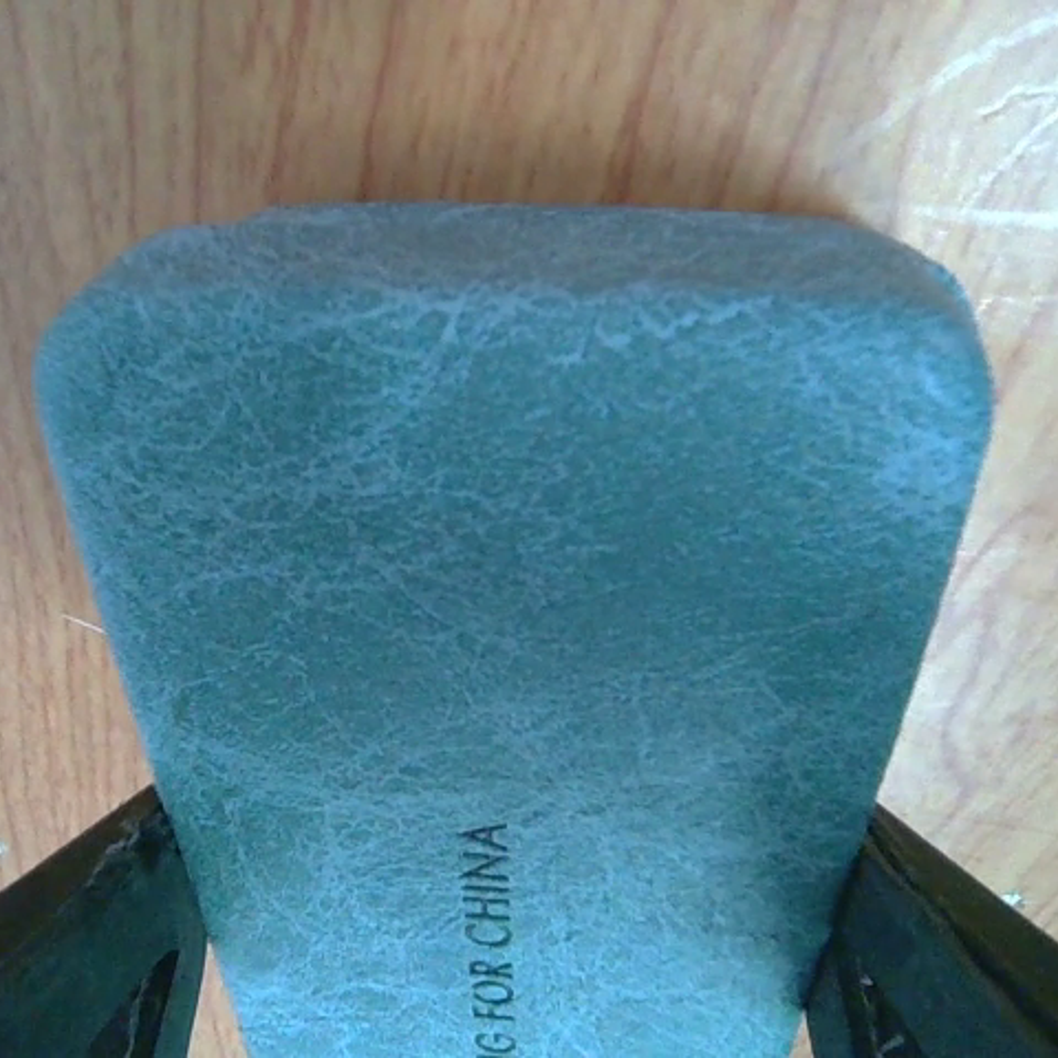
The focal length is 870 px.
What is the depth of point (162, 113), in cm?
7.9
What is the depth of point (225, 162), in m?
0.08
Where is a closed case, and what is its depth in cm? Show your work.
Pixel: (512, 552)
Edge pixels: (106, 631), (931, 631)
Span in the image = 931 - 106 = 825 px
Real span: about 5.7 cm
Distance = focal length * real span / span in the image = 870 * 5.7 / 825 = 6.0 cm
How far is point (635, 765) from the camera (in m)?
0.06
